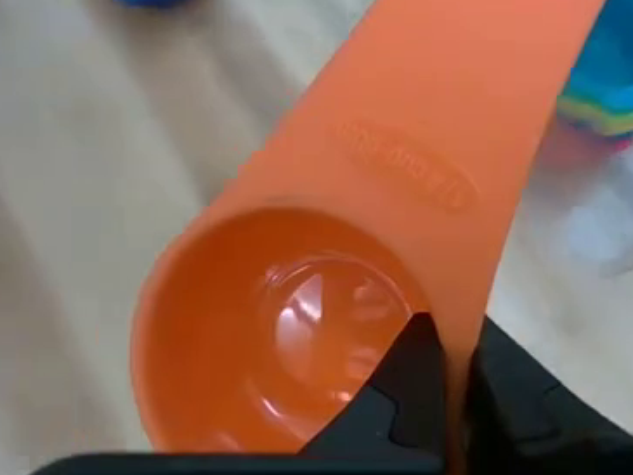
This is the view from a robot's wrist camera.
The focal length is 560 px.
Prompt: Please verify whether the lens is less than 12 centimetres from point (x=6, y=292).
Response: No.

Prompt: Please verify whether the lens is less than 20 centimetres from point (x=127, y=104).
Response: No.

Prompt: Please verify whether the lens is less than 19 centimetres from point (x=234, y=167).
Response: No.

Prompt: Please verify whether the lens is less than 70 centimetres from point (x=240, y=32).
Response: Yes.

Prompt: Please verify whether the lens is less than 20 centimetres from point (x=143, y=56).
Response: No.

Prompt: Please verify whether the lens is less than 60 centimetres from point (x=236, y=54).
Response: Yes.

